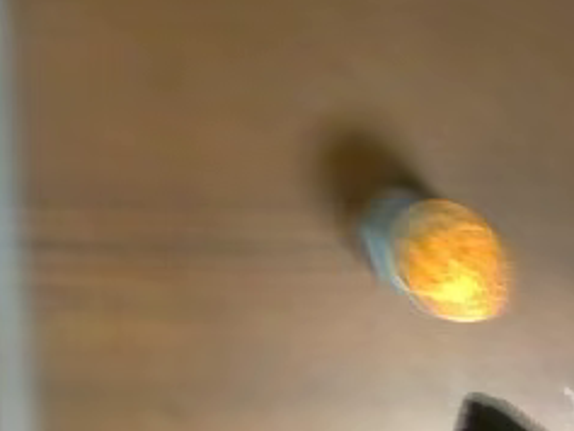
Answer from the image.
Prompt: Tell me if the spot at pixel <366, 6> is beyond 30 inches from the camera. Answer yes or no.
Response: No.

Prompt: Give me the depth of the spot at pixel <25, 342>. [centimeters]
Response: 34.4 centimeters.

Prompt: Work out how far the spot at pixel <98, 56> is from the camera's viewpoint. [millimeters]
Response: 337 millimeters.

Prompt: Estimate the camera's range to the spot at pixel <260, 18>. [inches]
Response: 13.7 inches.

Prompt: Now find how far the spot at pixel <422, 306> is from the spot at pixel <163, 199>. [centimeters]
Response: 12.5 centimeters.

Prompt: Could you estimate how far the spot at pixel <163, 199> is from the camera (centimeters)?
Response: 34.8 centimeters.

